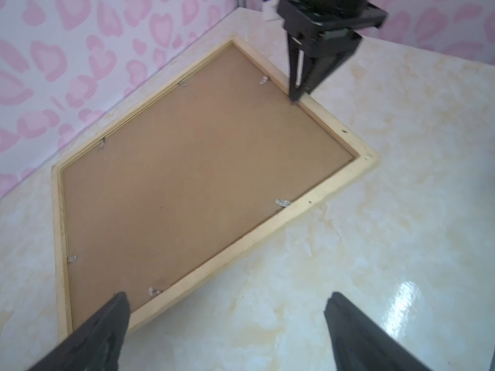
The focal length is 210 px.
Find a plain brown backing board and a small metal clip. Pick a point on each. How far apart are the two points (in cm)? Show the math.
Plain brown backing board: at (183, 181), depth: about 30.4 cm
Small metal clip: at (282, 202), depth: about 23.9 cm
Difference in the image plane: about 13.0 cm
Depth difference = 30.4 - 23.9 = 6.5 cm
Distance = sqrt(difference in the image plane^2 + depth difference^2) = sqrt(13.0^2 + 6.5^2) = 14.5 cm
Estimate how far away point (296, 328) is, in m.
0.245
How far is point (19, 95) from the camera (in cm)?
39.5
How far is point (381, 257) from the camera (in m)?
0.266
